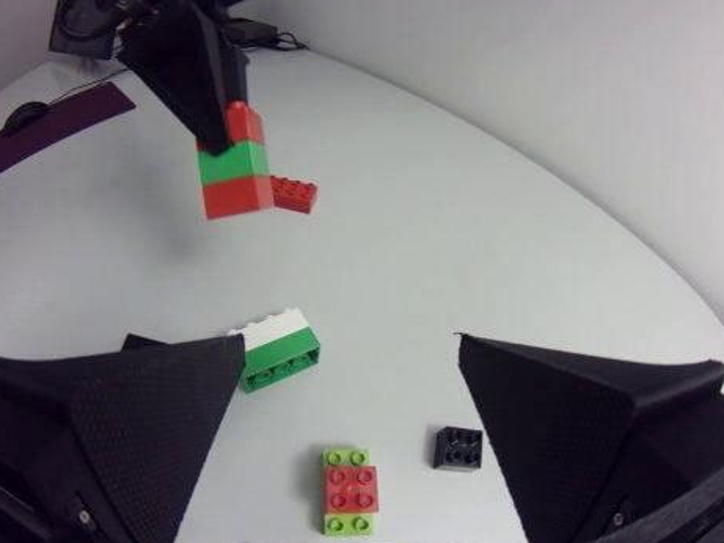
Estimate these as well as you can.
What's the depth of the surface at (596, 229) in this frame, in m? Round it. Around 0.50 meters.
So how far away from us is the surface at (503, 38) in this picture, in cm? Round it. Close to 53 centimeters.
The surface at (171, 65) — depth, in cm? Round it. That's 15 centimeters.
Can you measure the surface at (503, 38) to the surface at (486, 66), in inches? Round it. I'd say 3 inches.
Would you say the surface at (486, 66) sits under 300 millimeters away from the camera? no
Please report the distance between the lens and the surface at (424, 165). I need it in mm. Roughly 514 millimeters.
